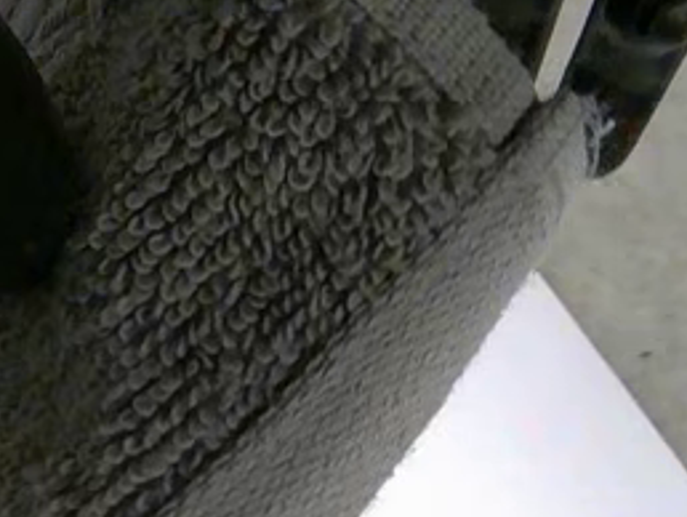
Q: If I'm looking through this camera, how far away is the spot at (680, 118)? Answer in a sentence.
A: The camera is 53.5 centimeters from the spot at (680, 118).
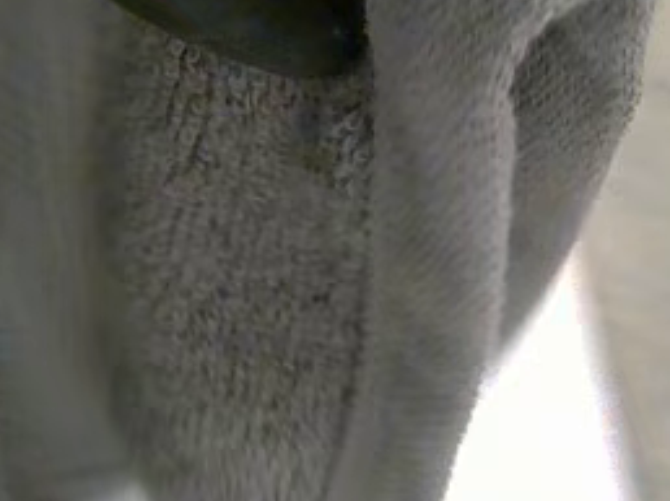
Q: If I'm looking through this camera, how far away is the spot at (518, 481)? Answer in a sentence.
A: The camera is 51.4 centimeters from the spot at (518, 481).
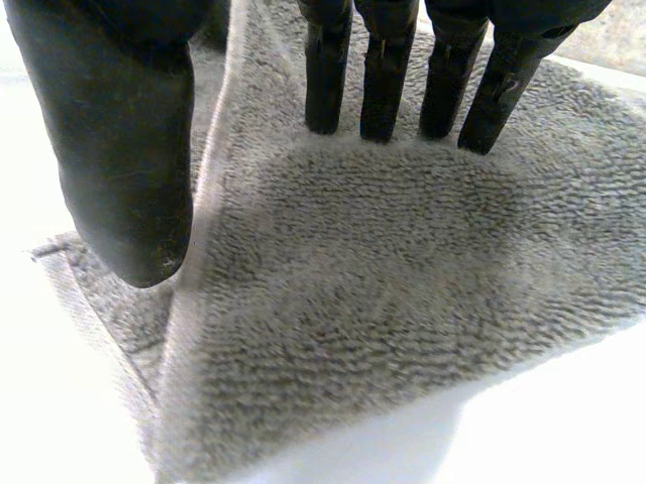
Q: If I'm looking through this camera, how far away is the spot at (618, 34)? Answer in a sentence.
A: The camera is 57.7 centimeters from the spot at (618, 34).
